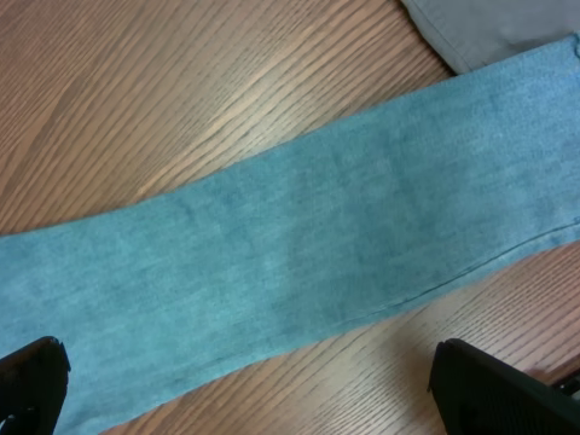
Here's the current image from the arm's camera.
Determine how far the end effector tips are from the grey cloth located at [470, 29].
312 mm.

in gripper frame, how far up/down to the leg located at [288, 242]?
98 mm down.

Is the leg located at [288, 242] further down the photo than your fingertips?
No.

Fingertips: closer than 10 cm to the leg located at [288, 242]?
No.

